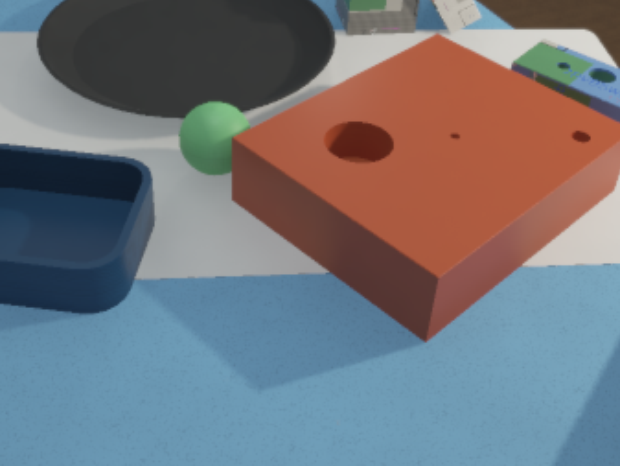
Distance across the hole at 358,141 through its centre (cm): 4 centimeters
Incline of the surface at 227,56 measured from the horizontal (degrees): 0°
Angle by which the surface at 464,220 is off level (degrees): 0°
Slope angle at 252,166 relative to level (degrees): 89°
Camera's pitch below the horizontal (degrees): 42°
